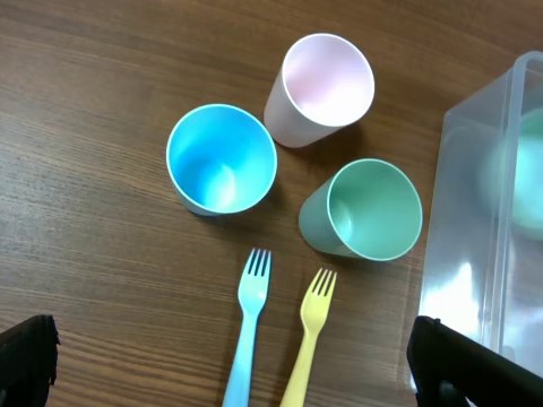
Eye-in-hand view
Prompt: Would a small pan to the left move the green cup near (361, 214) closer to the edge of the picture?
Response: Yes.

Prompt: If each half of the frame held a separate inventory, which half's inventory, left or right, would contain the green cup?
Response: Right.

